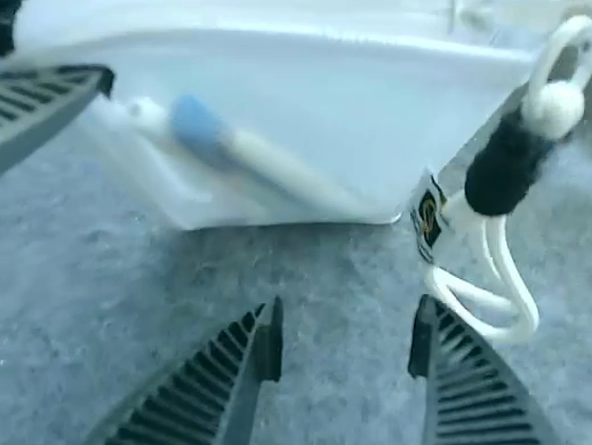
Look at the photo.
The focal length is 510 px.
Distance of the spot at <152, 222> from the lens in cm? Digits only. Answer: 30.1
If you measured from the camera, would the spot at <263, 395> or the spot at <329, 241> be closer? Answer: spot at <263, 395>
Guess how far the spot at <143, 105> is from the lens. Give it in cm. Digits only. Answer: 16.1
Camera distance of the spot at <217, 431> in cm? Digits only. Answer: 8.6
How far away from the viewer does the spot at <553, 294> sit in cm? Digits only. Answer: 28.6
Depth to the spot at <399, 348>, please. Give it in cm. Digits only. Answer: 26.2
